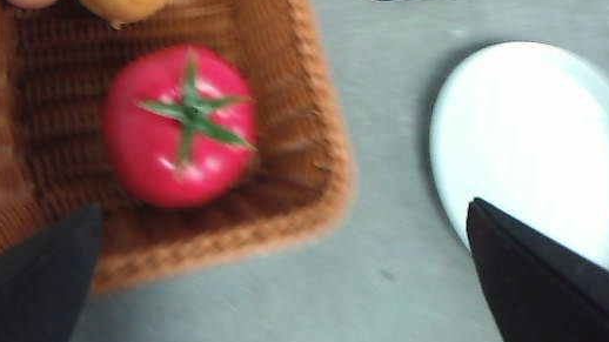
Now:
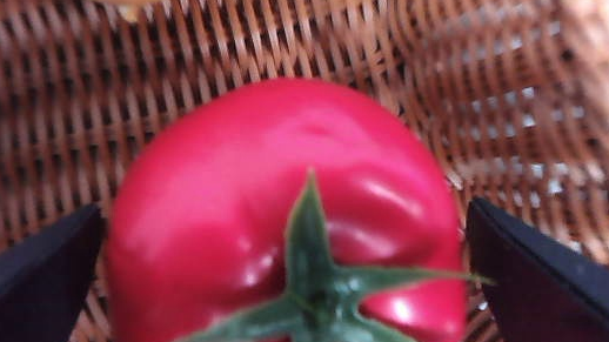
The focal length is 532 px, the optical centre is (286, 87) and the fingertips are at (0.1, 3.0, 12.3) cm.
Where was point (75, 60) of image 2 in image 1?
[80, 53]
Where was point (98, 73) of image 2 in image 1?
[90, 60]
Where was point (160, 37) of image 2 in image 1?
[124, 48]
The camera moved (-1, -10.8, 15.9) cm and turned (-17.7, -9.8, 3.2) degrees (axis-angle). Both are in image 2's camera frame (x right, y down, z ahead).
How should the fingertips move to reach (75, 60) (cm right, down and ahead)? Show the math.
Same point in image 1: (80, 53)
Lens distortion: small
Corrected for the turn = (80, 53) rotated by (17.7, 9.8, -3.2) degrees = (164, -105)
Disparity in y = -105 - 60 = -165 px
Pixels from centre = -105 - 87 = -192 px
Depth = (focal length · move down - pixels from centre · move ahead) / disparity = (532 · (-10.8) - (-192) · 15.9) / (-165) = (-5745.6 - (-3052.8)) / (-165) = -2692.8 / (-165) = 16.3 cm
Right of the camera = (x - centre x) · depth / focal length = (75 - 286) · 16.3 / 532 = -6.5 cm
Down from the camera = (y - centre y) · depth / focal length = (60 - 87) · 16.3 / 532 = -0.8 cm
From the fingertips = (right, down, depth) - fingertips = (-6.5, -0.8, 16.3) - (0.1, 3.0, 12.3) = (-6.6, -3.8, 4.0) cm
Would closing now pinch that exact spot? no
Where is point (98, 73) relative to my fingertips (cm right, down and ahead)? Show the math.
Same point in image 1: (90, 60)
Lens distortion: small
Corrected for the turn = (90, 60) rotated by (17.7, 9.8, -3.2) degrees = (174, -99)
Disparity in y = -99 - 73 = -172 px
Pixels from centre = -99 - 87 = -186 px
Depth = (focal length · move down - pixels from centre · move ahead) / disparity = (532 · (-10.8) - (-186) · 15.9) / (-172) = (-5745.6 - (-2957.4)) / (-172) = -2788.2 / (-172) = 16.2 cm
Right of the camera = (x - centre x) · depth / focal length = (98 - 286) · 16.2 / 532 = -5.7 cm
Down from the camera = (y - centre y) · depth / focal length = (73 - 87) · 16.2 / 532 = -0.4 cm
From the fingertips = (right, down, depth) - fingertips = (-5.7, -0.4, 16.2) - (0.1, 3.0, 12.3) = (-5.8, -3.4, 3.9) cm
Would closing now pinch that exact spot? no
